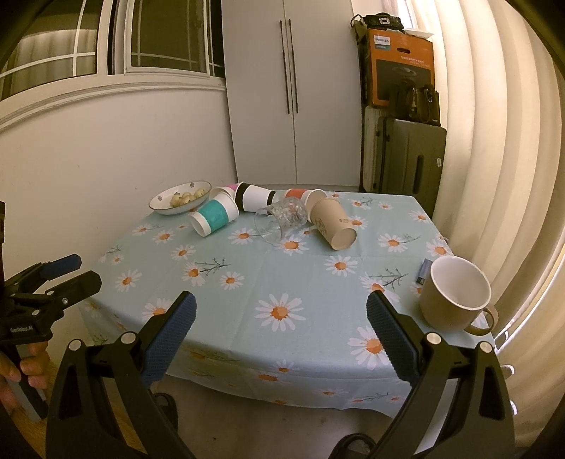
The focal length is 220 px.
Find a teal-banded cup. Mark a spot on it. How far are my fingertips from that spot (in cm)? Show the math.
Where the fingertips would meet: at (281, 294), depth: about 12.9 cm
Teal-banded cup: at (220, 211), depth: about 45.2 cm
Forward = object depth - fingertip depth = 45.2 - 12.9 = 32.3 cm
Right of the fingertips: about -12.8 cm
Down from the fingertips: about -8.7 cm
Total distance = sqrt(forward^2 + right^2 + down^2) = sqrt(32.3^2 + (-12.8)^2 + (-8.7)^2) = 35.8 cm
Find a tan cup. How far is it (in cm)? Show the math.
Location: (328, 215)
Edges: (318, 200), (347, 247)
Size in pixels = sqrt((347 - 318)^2 + (247 - 200)^2) = 55 px
Actual size: about 10.5 cm
Depth = focal length * actual size / size in pixels = 220 * 10.5 / 55 = 42.0 cm
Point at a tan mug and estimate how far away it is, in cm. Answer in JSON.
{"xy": [456, 292], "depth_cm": 23.1}
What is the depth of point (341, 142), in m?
1.467
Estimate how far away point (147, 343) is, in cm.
6.3
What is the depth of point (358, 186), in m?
1.629
